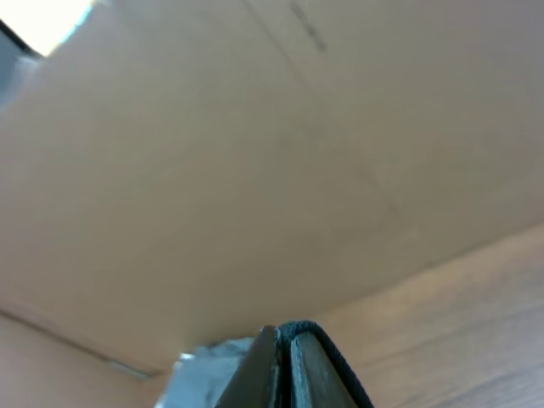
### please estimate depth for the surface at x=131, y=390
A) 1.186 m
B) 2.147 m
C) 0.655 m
A

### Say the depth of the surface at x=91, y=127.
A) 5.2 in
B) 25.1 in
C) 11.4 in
B

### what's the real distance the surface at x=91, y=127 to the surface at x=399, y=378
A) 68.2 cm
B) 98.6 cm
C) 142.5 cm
A

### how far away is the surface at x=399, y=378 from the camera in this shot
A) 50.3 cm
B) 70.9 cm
B

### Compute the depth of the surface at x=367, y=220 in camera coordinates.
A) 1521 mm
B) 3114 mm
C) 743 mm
C

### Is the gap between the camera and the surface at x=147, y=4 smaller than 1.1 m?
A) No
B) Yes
B

